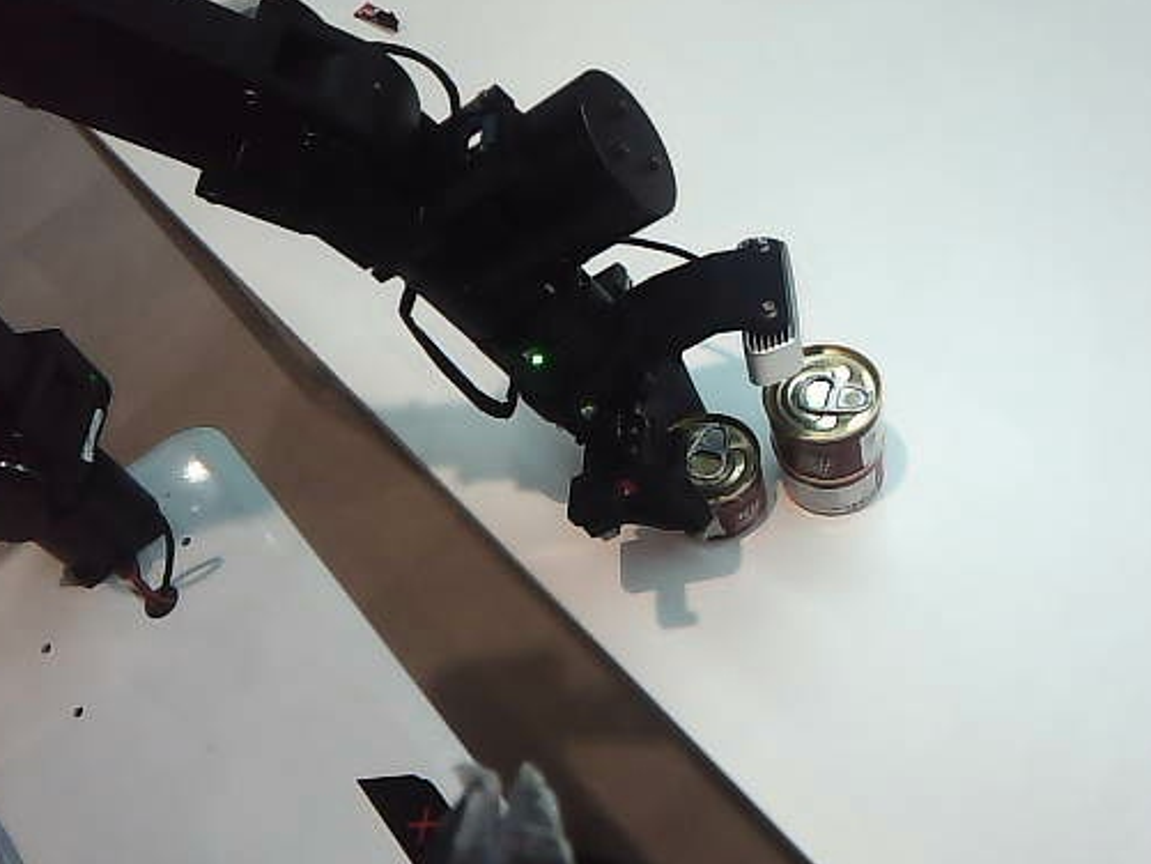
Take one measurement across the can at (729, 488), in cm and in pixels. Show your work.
Actual size ≈ 6.1 cm
Edges: (710, 414), (741, 532)
Size in the image = √((741 - 710)² + (532 - 414)²) = 122 px
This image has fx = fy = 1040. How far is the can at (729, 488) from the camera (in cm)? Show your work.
Depth = focal length · actual size / size in the image = 1040 · 6.1 / 122 = 52.0 cm
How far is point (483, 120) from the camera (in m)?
0.388
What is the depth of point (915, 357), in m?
0.565
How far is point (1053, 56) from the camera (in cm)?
66.5
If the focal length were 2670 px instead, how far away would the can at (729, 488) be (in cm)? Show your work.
Depth = focal length · actual size / size in the image = 2670 · 6.1 / 122 = 133.5 cm
